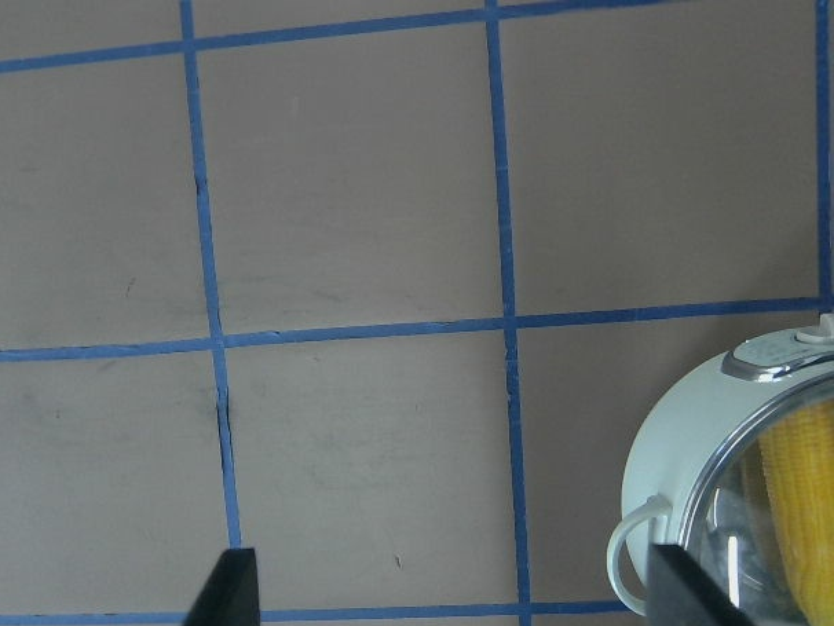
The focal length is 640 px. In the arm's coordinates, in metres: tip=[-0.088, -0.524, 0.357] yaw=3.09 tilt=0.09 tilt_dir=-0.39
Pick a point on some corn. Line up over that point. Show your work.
Corn: pixel (798, 443)
Going straight down, the gripper lands at: (451, 370)
Gap right in the image ≈ 0.223 m
Gap up in the image ≈ -0.035 m
Image right, in the arm's axes = (cos(yaw), sin(yaw)) = (cos(3.09), sin(3.09)) = (-0.999, 0.052)
Image up, in the arm's axes = (-sin(yaw), cos(yaw)) = (-0.052, -0.999)
Move = gap right × image right + gap up × image up = 0.223 × (-0.999, 0.052) + (-0.035) × (-0.052, -0.999) = (-0.221, 0.047) m
Target = tip + move = (-0.088, -0.524) + (-0.221, 0.047) = (-0.309, -0.477) m
Distance to move = √((-0.221)² + 0.047²) = 0.226 m
Lined up before moving (within 0.02 m)? 0.226 ≥ 0.02, so no
